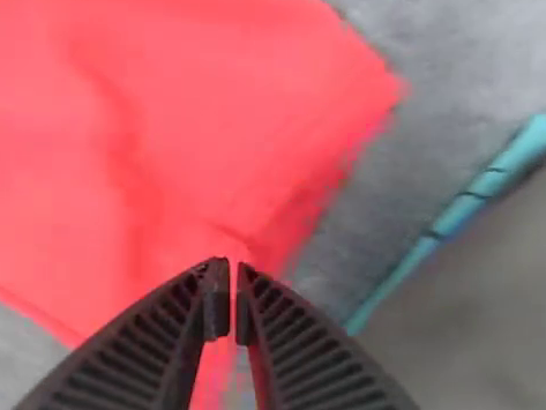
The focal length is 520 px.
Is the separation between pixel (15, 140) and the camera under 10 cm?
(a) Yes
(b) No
b
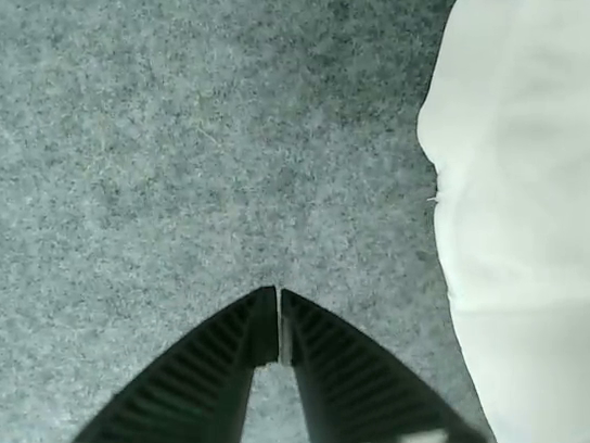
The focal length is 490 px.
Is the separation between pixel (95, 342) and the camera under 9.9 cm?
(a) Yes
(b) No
b
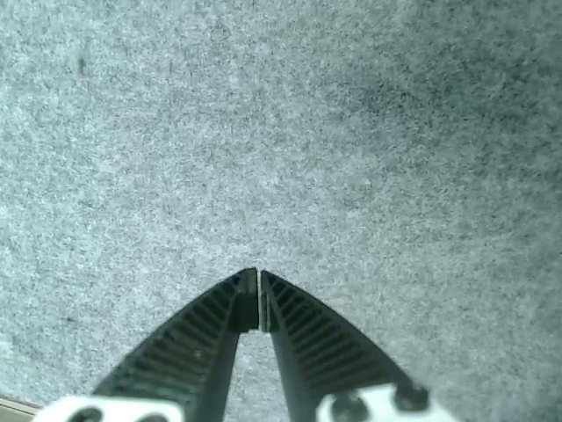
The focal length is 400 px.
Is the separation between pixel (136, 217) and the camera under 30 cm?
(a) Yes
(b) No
a
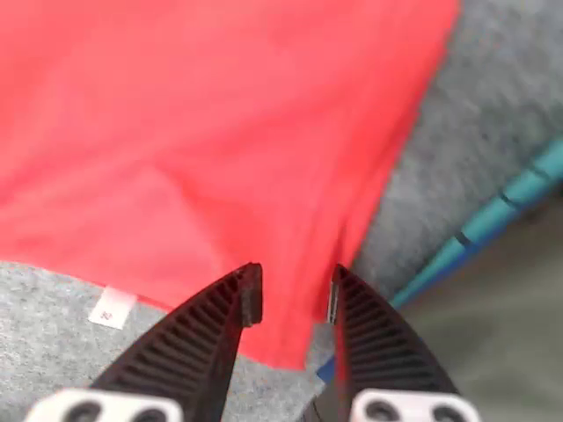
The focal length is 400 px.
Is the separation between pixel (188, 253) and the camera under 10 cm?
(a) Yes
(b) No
b
